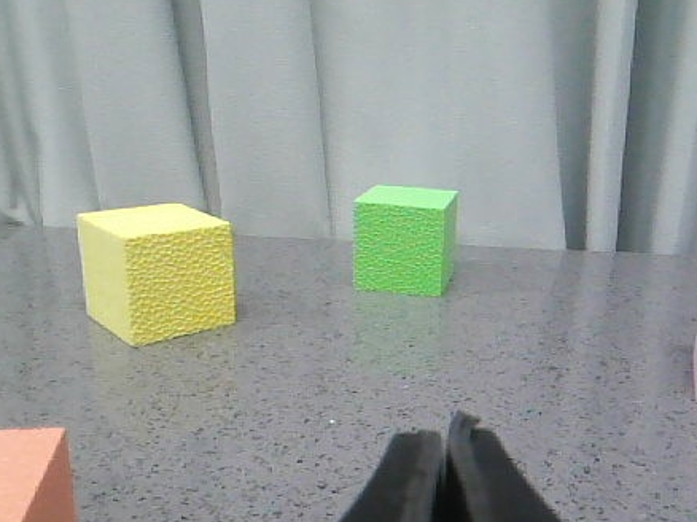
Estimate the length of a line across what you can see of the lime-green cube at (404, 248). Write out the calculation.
True span ≈ 7.5 cm
Edge pixels: (403, 291), (407, 186)
Apparent span = sqrt((407 - 403)^2 + (291 - 186)^2) = 105 px
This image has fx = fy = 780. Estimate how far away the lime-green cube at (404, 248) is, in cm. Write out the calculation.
Depth = focal length * true span / apparent span = 780 * 7.5 / 105 = 55.7 cm
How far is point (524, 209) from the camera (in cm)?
64.2
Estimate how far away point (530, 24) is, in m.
0.595
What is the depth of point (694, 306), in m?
0.525
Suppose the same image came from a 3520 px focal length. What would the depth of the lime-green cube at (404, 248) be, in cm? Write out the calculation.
Depth = focal length * true span / apparent span = 3520 * 7.5 / 105 = 251.4 cm
